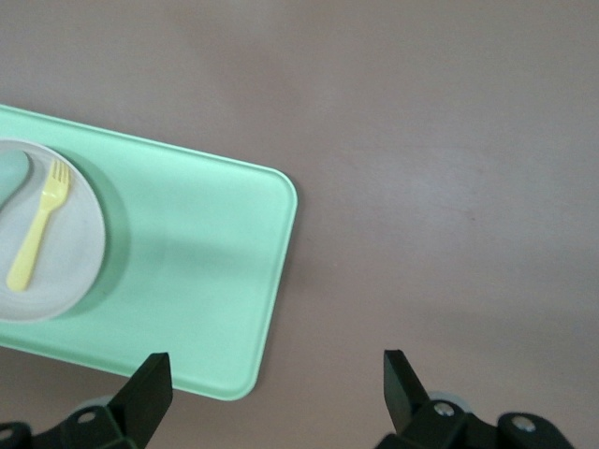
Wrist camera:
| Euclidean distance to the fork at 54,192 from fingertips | 35.2 cm |
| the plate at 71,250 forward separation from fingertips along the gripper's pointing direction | 24.0 cm |
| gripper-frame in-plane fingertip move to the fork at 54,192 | 25.3 cm to the left, 7.0 cm up |
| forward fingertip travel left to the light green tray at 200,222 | 23.8 cm |
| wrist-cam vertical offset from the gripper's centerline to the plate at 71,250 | 0.5 cm up |
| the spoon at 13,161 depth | 37.3 cm |
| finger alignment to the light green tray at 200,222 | 9.7 cm to the left, 3.7 cm up |
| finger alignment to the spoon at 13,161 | 28.7 cm to the left, 10.2 cm up |
